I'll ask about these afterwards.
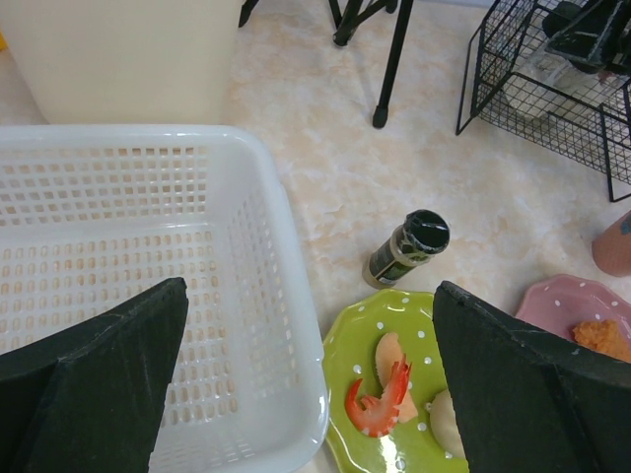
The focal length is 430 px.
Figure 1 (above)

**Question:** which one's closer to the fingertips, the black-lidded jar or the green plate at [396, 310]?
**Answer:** black-lidded jar

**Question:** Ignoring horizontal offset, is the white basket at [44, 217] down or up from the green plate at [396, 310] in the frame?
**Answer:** up

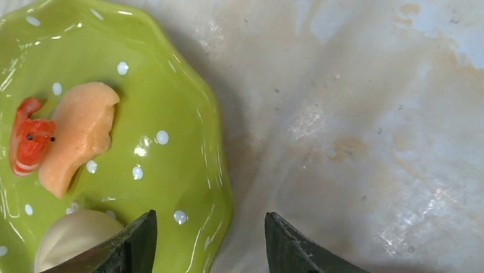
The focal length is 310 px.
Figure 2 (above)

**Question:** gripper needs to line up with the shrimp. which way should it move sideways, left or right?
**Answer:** left

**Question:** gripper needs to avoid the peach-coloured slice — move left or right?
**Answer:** right

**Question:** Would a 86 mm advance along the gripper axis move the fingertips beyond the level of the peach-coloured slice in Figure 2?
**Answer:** Yep.

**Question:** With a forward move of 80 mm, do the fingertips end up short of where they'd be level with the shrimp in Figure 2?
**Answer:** Nope.

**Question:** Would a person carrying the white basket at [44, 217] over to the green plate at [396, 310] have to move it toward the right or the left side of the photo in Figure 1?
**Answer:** right

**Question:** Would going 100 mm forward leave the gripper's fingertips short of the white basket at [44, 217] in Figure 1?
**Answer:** Yep.

